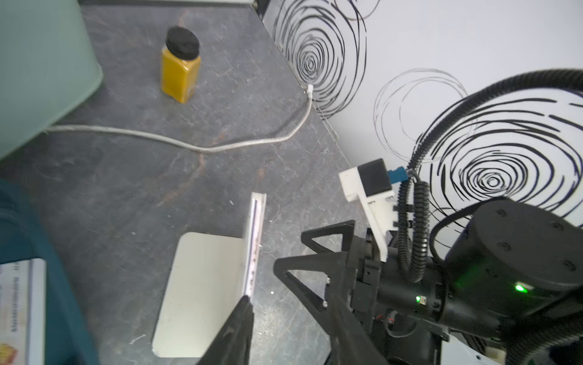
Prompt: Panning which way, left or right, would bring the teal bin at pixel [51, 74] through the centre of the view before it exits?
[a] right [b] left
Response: b

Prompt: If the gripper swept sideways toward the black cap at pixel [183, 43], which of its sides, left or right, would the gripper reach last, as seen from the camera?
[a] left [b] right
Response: a

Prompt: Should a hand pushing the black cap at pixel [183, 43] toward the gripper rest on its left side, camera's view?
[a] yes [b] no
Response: a

